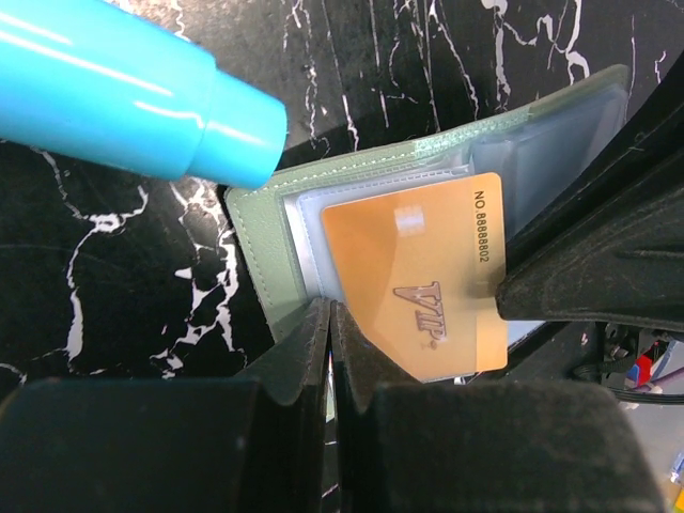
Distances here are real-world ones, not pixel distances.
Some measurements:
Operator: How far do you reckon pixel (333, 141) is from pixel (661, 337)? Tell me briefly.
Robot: Best guess: 0.342 m.
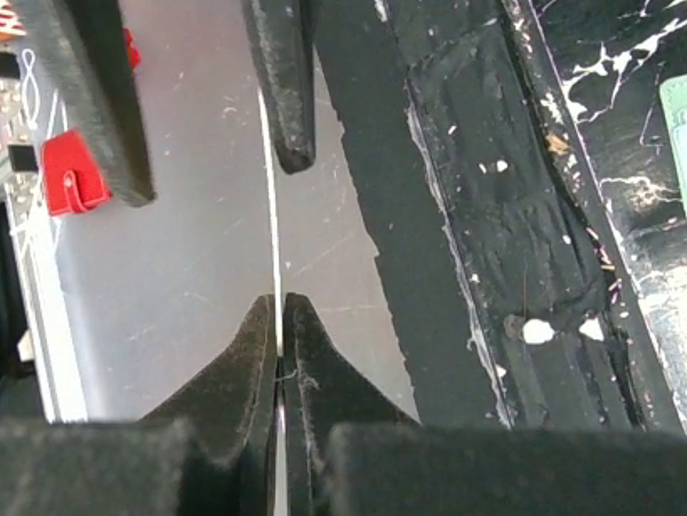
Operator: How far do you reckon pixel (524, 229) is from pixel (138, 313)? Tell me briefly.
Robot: Best guess: 0.356 m.
